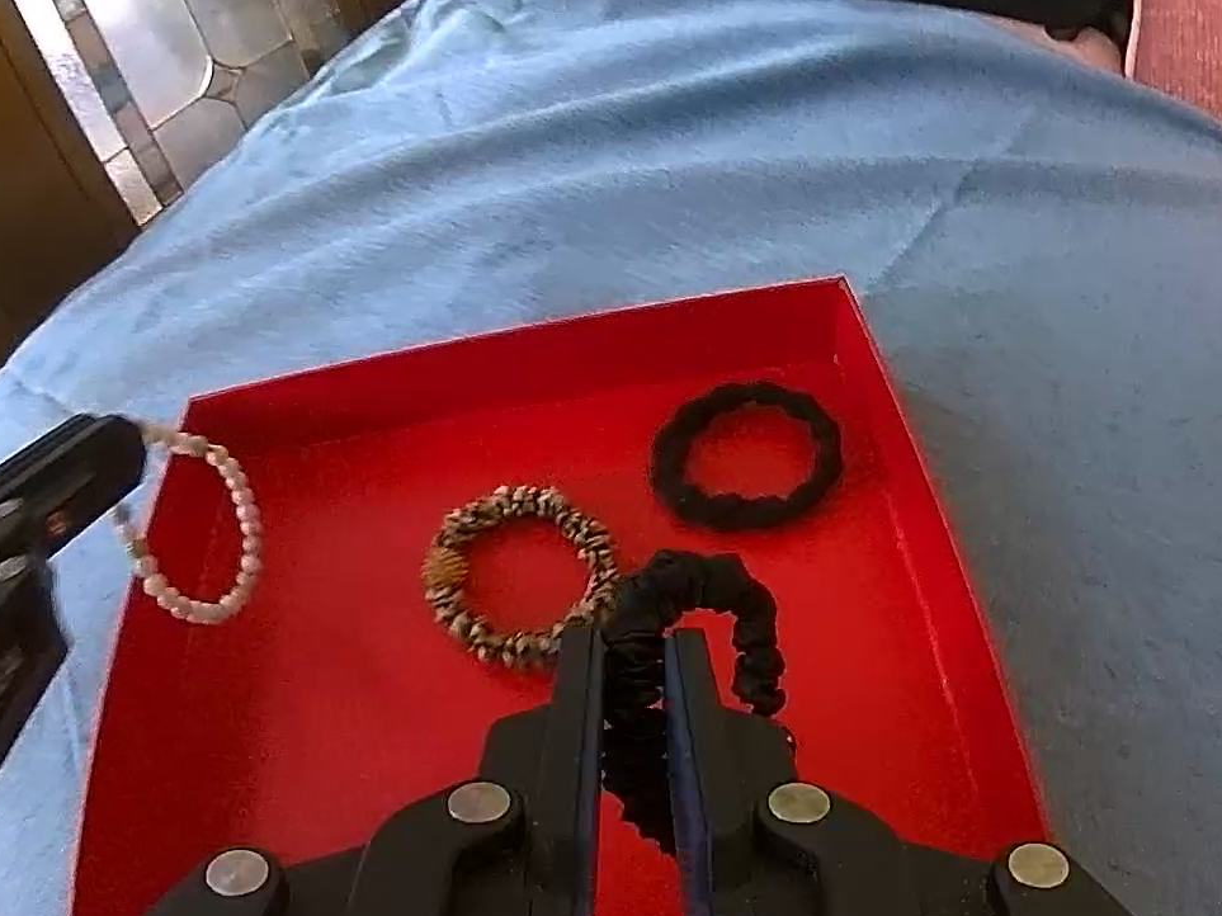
right or left: where does the black scrunchie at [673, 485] have to go to get to the red tray at [300, 721]?
Left.

Looking at this image, is the black scrunchie narrow enough for a gripper whose fingers open to 120 mm?
Yes.

On the screen, to get to the black scrunchie, which vertical direction does the red tray at [300, 721] need to take?
Up.

